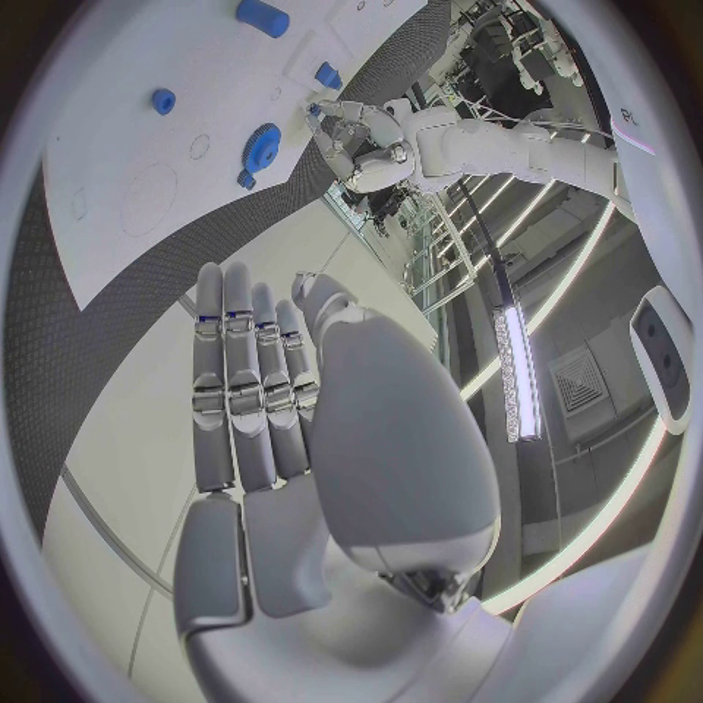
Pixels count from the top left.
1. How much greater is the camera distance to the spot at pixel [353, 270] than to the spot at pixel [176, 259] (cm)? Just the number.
85.8
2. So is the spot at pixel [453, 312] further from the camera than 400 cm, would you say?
No.
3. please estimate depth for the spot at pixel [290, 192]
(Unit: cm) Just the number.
43.1
